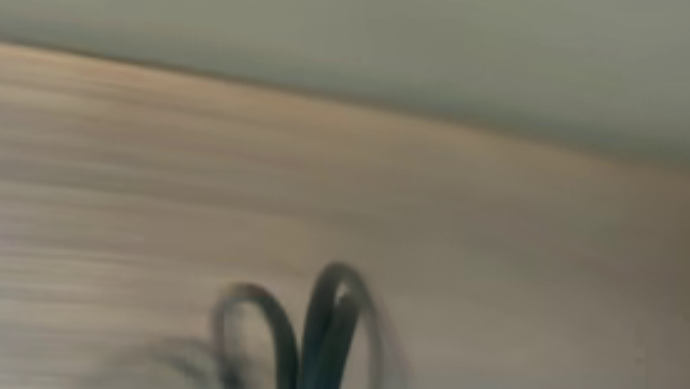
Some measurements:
Question: How far back from the lens is the point at (479, 33)?
Answer: About 52.4 centimetres.

Question: Could you figure out which of the point at (340, 96) and the point at (68, 123) is farther away?
Answer: The point at (340, 96).

Question: Camera distance of the point at (242, 115)?
Answer: About 53.1 centimetres.

Question: Estimate how far the point at (138, 23) lies from the point at (68, 123) in the physical scene.
Answer: About 7.9 centimetres.

Question: Tell me how far it is between the point at (340, 96) and the point at (61, 58).
Answer: About 18.8 centimetres.

Question: How far does the camera sit from the point at (138, 23)?
Answer: About 51.0 centimetres.

